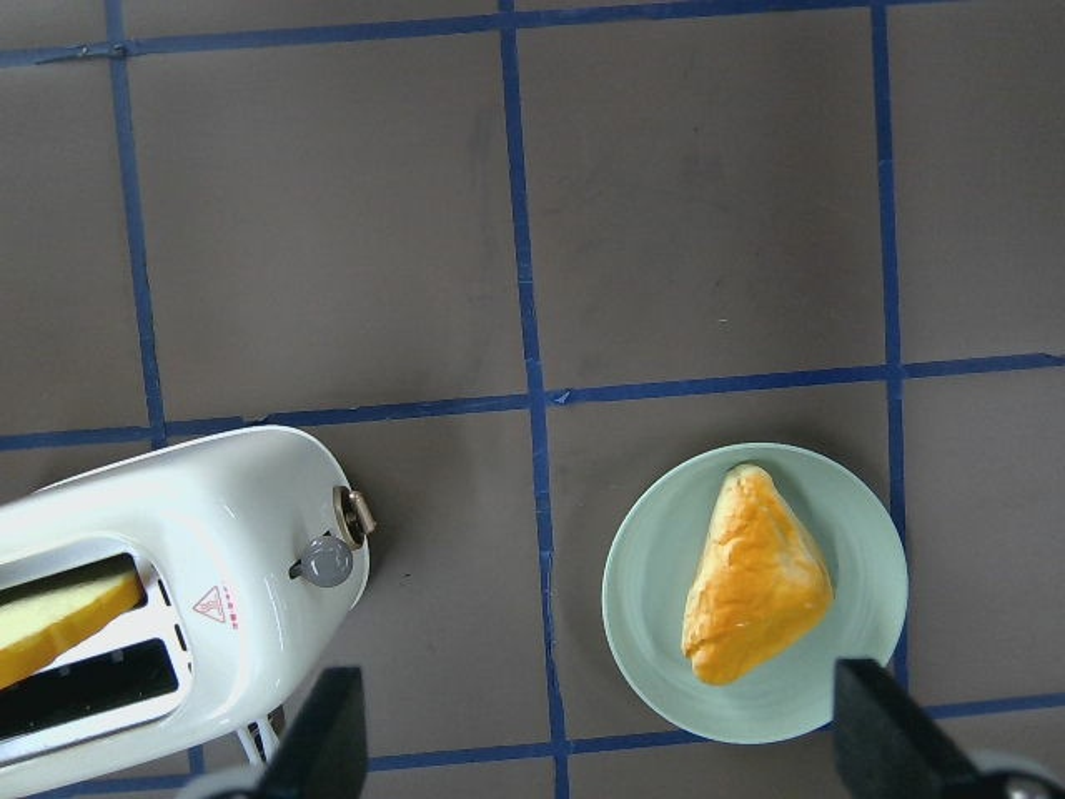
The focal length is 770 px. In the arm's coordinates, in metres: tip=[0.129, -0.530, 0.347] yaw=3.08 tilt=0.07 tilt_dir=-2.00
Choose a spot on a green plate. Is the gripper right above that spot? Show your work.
Green plate: pixel (651, 618)
Where the gripper would land: (543, 471)
Gap right in the picture ≈ 0.071 m
Gap up in the picture ≈ -0.100 m
Picture right, in the arm's axes = (cos(yaw), sin(yaw)) = (cos(3.08), sin(3.08)) = (-0.998, 0.062)
Picture up, in the arm's axes = (-sin(yaw), cos(yaw)) = (-0.062, -0.998)
Move = gap right × picture right + gap up × picture up = 0.071 × (-0.998, 0.062) + (-0.100) × (-0.062, -0.998) = (-0.065, 0.104) m
Target = tip + move = (0.129, -0.530) + (-0.065, 0.104) = (0.064, -0.426) m
Distance to move = √((-0.065)² + 0.104²) = 0.123 m
Lined up (within 0.02 m)? 0.123 ≥ 0.02, so no
